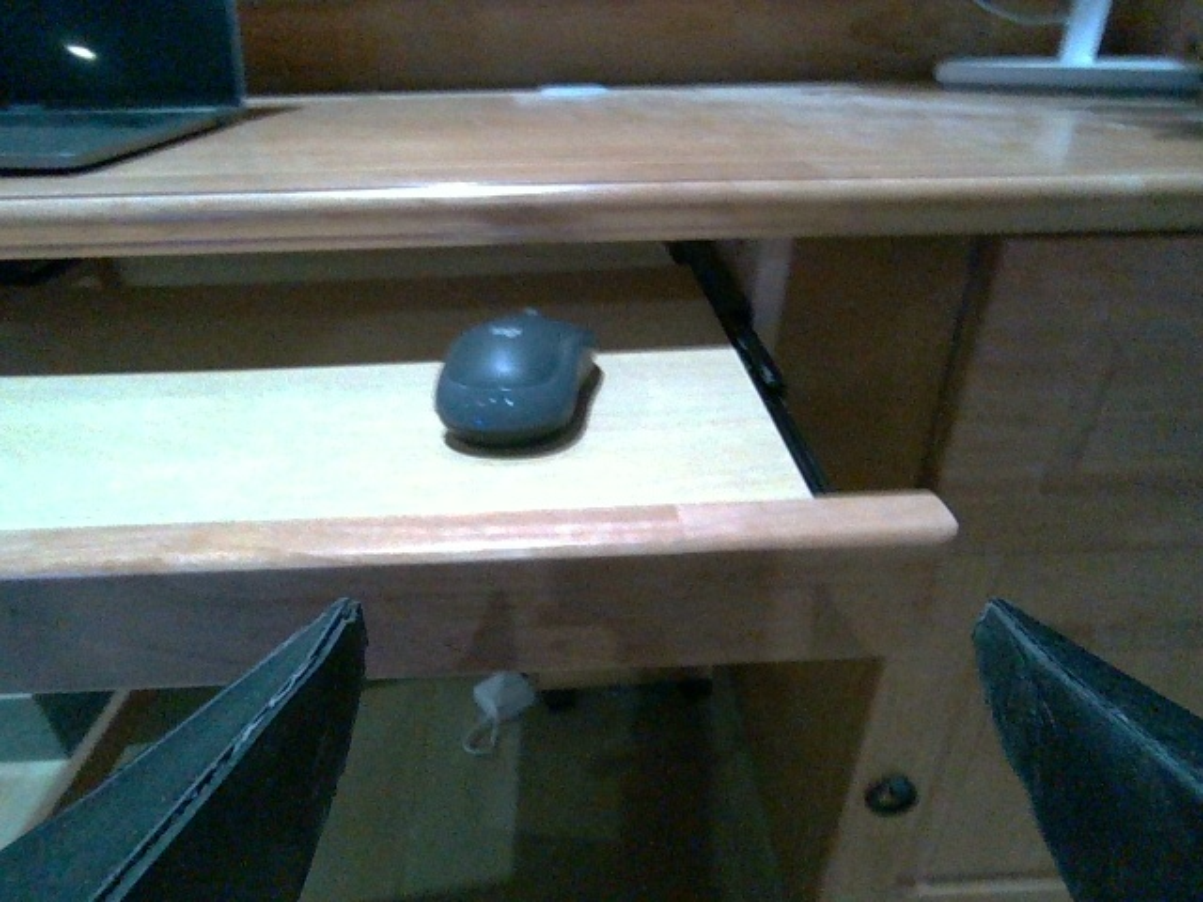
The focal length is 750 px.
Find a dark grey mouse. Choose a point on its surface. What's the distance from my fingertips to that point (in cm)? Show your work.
Where the fingertips would meet: at (660, 628), depth ≈ 10.0 cm
Dark grey mouse: at (515, 371), depth ≈ 27.6 cm
Forward = object depth − fingertip depth = 27.6 − 10.0 = 17.6 cm
Right of the fingertips ≈ -3.9 cm
Down from the fingertips ≈ -5.5 cm
Total distance = √(forward² + right² + down²) = √(17.6² + (-3.9)² + (-5.5)²) = 18.8 cm
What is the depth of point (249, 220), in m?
0.322
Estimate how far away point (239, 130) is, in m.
0.506
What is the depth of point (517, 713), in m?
1.100
